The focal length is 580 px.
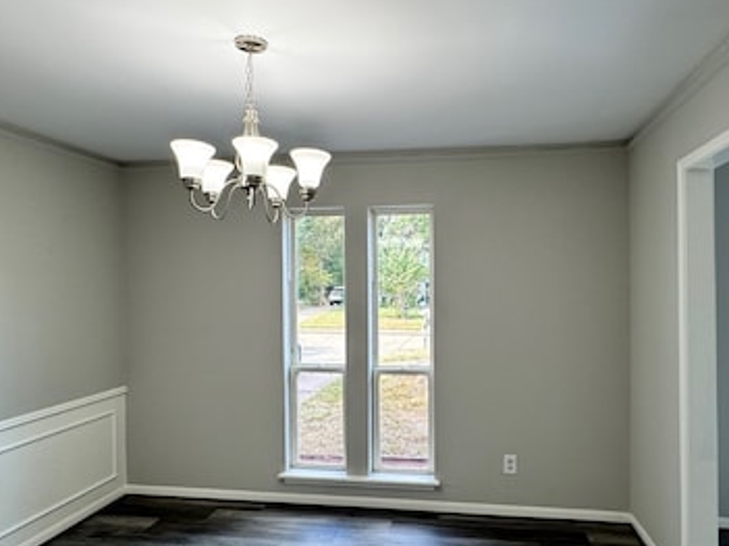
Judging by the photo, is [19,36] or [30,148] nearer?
[19,36]

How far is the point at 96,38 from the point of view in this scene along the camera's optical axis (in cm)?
217

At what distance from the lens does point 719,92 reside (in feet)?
7.39

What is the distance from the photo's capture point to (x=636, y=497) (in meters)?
3.46

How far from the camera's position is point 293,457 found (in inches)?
164

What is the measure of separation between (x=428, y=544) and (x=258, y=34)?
9.46 ft

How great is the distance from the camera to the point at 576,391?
12.1 feet

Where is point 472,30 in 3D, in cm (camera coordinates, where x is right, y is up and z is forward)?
(39, 85, 204)

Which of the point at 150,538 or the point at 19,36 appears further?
the point at 150,538

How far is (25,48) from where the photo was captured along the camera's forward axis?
89.6 inches

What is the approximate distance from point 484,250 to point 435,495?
5.59 ft

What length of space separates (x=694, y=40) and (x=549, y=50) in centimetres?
53

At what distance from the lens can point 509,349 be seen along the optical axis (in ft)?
12.4

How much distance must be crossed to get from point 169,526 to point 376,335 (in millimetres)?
1826

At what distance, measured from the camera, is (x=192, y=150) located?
7.25ft

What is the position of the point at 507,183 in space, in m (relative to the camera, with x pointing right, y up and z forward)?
(0.97, 0.59, 3.80)

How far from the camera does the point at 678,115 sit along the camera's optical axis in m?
2.74

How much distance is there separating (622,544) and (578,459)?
0.56 m

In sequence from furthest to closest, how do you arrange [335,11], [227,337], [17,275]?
[227,337] → [17,275] → [335,11]

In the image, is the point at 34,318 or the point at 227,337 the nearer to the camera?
the point at 34,318

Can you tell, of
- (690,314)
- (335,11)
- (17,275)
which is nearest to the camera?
(335,11)

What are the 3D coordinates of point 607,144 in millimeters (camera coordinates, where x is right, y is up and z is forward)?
(1583, 824, 3651)

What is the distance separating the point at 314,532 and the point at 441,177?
2.44 m
